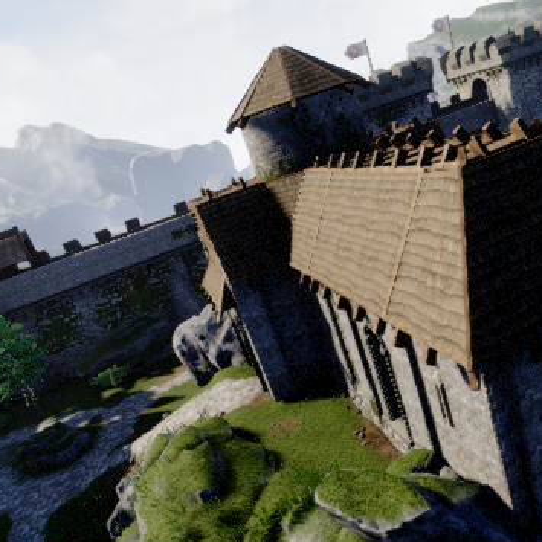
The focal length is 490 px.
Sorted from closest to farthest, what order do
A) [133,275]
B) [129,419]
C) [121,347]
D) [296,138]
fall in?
[296,138]
[129,419]
[121,347]
[133,275]

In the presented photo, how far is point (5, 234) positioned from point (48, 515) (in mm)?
27651

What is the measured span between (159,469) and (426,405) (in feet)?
35.8

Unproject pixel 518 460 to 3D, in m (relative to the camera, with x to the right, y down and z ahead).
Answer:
(5.56, 4.25, 10.29)

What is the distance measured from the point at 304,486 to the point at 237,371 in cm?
1164

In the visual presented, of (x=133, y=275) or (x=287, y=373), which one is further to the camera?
(x=133, y=275)

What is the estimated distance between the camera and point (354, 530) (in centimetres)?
1113

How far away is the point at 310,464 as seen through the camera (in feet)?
55.4

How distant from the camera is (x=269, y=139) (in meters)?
20.9

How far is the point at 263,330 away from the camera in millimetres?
20866

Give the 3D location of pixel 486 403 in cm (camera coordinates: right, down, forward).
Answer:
(461, 285, 991)

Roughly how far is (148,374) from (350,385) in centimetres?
2546

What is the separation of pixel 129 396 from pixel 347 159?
93.8 ft

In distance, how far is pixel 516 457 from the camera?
10263mm

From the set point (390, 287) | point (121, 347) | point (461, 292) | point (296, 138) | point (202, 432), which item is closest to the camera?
point (461, 292)

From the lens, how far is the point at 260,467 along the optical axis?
16907 mm

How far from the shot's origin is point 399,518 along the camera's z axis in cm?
973

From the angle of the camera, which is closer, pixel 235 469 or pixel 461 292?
pixel 461 292

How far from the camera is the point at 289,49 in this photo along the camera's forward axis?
21.5m

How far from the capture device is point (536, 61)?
50900 millimetres

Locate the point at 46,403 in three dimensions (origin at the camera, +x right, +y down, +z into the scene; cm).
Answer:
(-1869, 1134, 4289)

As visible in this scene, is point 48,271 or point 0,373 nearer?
point 0,373

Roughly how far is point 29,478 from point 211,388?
1443cm
